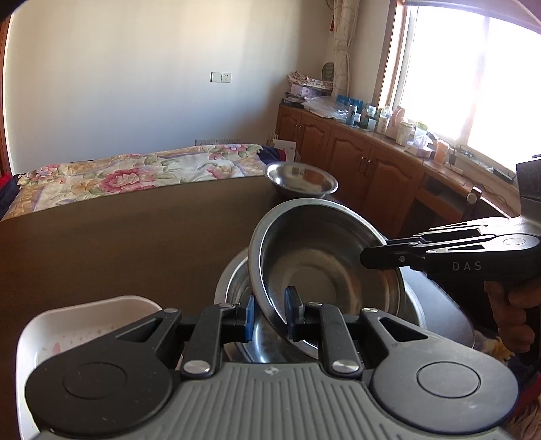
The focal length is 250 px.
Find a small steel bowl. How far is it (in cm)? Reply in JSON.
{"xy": [296, 180], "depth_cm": 47.3}
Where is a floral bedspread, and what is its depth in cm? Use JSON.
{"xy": [59, 183], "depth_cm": 84.6}
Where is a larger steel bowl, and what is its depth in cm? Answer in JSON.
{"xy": [307, 245], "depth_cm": 21.3}
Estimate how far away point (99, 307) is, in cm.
17.2
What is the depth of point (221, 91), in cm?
184.4
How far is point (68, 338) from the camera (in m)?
0.152
